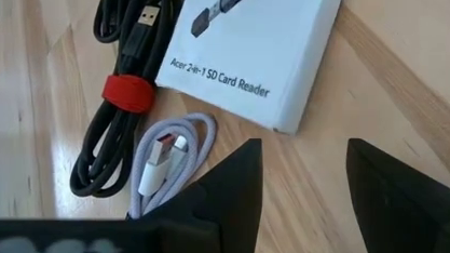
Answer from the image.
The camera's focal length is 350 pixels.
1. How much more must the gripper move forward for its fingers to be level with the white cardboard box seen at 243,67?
5.2 centimeters
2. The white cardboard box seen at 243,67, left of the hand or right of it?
left
